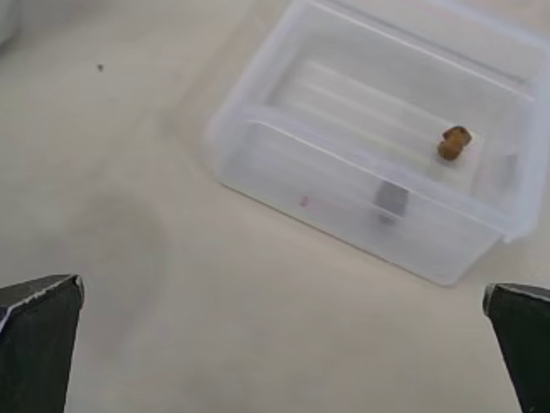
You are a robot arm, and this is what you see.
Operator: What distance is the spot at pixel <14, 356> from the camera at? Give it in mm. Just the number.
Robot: 71
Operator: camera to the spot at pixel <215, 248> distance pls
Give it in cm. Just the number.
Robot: 22.7
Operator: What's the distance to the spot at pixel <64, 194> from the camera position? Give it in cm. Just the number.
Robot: 22.7
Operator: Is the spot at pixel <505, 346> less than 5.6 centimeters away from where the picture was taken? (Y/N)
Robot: N
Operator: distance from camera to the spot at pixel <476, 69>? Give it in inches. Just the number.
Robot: 12.2
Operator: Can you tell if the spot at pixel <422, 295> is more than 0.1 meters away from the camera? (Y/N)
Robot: Y
